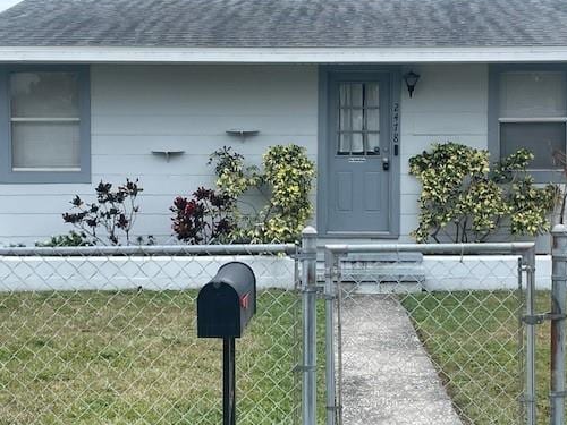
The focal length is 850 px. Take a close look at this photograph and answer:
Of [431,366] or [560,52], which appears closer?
[431,366]

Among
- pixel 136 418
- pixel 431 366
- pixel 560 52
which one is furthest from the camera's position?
pixel 560 52

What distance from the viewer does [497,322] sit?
24.0ft

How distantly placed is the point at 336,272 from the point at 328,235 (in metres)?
6.58

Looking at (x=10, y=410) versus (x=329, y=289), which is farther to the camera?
(x=10, y=410)

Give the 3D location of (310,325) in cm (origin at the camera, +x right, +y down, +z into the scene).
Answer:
(10, 44, 331)

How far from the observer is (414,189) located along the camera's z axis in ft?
33.0

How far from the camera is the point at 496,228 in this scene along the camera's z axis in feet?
32.1

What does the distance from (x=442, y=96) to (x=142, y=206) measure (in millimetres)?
3841

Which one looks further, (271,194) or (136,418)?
(271,194)

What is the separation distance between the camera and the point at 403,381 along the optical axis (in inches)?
223

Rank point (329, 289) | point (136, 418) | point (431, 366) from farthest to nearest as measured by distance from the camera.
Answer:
point (431, 366) → point (136, 418) → point (329, 289)

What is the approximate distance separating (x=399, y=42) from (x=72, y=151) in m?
4.12

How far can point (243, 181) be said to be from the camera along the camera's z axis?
32.1ft

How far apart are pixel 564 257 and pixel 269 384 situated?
2.81m

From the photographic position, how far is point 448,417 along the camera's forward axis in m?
4.90

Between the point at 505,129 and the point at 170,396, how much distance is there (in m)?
6.19

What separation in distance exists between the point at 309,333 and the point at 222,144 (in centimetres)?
707

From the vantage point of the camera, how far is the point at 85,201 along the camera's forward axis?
10.2 m

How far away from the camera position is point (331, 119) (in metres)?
10.2

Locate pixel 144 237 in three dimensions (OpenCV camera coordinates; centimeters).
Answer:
(-168, 30, 1031)

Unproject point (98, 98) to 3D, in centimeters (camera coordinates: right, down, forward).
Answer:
(-222, -137, 1026)

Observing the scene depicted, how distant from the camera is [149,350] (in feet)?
21.4
